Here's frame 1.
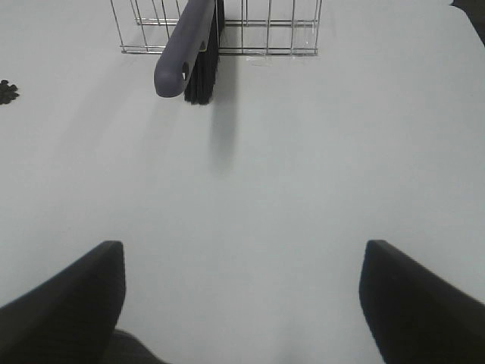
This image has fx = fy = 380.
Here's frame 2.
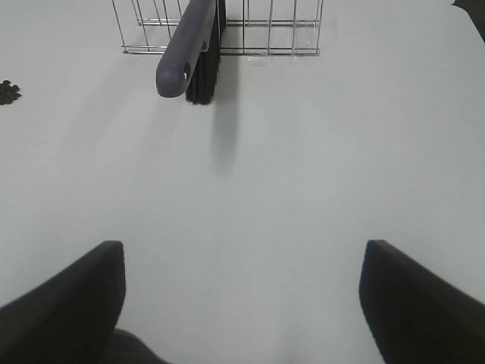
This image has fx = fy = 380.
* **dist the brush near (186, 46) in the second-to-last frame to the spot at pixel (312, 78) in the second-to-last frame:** 23.1 cm
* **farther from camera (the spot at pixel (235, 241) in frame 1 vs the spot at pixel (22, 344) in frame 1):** The spot at pixel (235, 241) in frame 1
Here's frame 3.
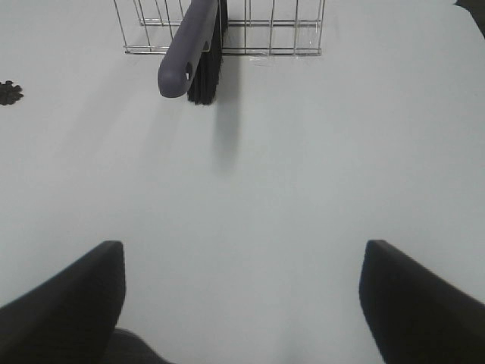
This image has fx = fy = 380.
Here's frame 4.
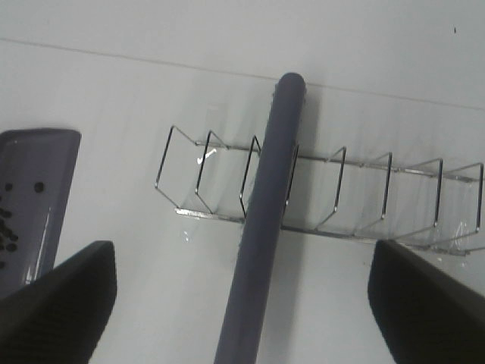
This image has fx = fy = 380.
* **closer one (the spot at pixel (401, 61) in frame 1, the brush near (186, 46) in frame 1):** The brush near (186, 46) in frame 1
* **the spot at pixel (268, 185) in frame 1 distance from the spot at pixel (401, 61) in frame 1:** 29.8 cm
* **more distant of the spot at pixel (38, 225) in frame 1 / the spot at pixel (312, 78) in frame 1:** The spot at pixel (312, 78) in frame 1
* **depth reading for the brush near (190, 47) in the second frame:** 37.0 cm
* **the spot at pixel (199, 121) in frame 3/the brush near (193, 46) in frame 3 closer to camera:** The brush near (193, 46) in frame 3
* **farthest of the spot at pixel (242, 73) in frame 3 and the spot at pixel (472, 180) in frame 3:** The spot at pixel (242, 73) in frame 3
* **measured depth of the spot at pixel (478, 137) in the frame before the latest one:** 45.8 cm
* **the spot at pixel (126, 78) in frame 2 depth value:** 55.2 cm
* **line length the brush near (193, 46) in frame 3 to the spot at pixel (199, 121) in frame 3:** 13.3 cm
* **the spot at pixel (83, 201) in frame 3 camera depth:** 41.9 cm
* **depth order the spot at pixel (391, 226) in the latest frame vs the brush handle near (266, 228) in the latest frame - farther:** The spot at pixel (391, 226) in the latest frame
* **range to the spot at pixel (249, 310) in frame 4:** 29.4 cm
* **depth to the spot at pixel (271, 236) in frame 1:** 38.4 cm
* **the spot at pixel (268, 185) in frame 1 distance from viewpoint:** 42.4 cm
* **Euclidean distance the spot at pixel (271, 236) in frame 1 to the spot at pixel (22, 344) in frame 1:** 32.7 cm
